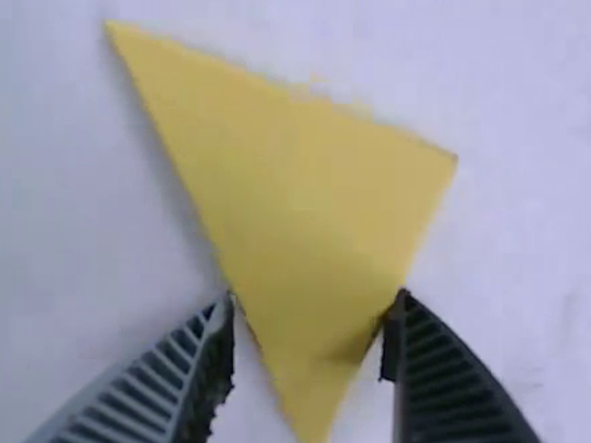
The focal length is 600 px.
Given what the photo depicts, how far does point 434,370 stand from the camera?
10.4 cm

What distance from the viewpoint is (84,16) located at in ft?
0.392

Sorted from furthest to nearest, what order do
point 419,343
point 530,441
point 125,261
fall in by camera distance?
point 125,261 → point 419,343 → point 530,441

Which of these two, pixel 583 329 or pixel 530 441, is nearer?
pixel 530 441

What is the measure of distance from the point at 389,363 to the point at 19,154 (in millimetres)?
88

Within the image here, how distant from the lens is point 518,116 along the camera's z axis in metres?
0.119

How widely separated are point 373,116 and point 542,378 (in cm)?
6.6

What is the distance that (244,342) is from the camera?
0.132m

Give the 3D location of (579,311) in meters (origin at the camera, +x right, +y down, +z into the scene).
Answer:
(0.058, 0.018, 0.127)

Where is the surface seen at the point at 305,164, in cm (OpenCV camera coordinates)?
(0.2, -1.2, 12.1)

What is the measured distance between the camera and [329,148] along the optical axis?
0.120 metres

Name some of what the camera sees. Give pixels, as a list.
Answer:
- yellow triangle [294,197]

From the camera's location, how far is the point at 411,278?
12.7 cm

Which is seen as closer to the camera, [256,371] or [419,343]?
[419,343]

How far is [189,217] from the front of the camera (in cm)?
12.7

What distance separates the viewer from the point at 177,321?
0.436ft

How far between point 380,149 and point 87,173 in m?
0.062

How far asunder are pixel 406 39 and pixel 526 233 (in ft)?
0.150
